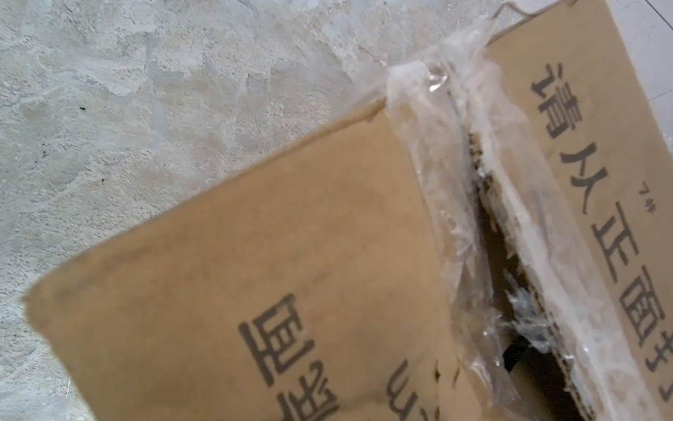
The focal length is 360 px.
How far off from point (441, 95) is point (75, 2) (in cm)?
25.1

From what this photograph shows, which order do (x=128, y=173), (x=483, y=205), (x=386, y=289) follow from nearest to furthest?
(x=386, y=289) < (x=483, y=205) < (x=128, y=173)

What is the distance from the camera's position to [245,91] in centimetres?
28.1

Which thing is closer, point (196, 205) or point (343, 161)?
point (196, 205)

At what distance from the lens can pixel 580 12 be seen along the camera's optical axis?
15.1cm

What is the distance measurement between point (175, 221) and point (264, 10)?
29.4 centimetres

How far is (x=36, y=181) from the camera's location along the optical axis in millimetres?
188

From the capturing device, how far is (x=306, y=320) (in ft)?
0.233

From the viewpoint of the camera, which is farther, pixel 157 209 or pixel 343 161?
pixel 157 209

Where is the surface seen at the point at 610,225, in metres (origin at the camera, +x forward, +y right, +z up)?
(0.132, 0.088, -0.006)

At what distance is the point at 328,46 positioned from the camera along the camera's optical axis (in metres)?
0.339

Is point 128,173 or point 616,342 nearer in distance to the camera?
point 616,342

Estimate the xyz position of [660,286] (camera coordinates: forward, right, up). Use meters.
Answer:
(0.139, 0.110, -0.026)

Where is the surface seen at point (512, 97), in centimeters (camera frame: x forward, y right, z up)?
(12.1, 5.1, 3.0)

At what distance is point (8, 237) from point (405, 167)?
0.704 feet

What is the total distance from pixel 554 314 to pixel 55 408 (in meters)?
0.234

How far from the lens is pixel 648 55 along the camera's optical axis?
0.604m

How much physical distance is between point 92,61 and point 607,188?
10.85 inches

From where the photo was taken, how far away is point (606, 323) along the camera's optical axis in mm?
116

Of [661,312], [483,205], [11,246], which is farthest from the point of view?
[11,246]

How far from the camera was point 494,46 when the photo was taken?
12.4 cm

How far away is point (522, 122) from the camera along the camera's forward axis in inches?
4.72

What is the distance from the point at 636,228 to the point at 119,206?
0.815 ft
